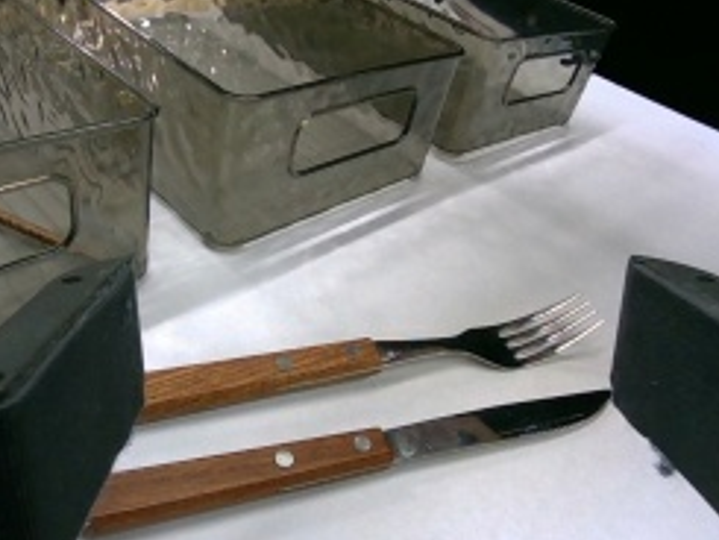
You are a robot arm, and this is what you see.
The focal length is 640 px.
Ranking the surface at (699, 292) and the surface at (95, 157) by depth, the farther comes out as the surface at (95, 157).
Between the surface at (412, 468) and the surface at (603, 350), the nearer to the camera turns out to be the surface at (412, 468).
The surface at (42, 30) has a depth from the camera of 25 centimetres.
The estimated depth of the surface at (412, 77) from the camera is 31 centimetres.
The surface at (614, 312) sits 32 centimetres from the camera.
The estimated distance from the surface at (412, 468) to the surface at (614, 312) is 15 centimetres.
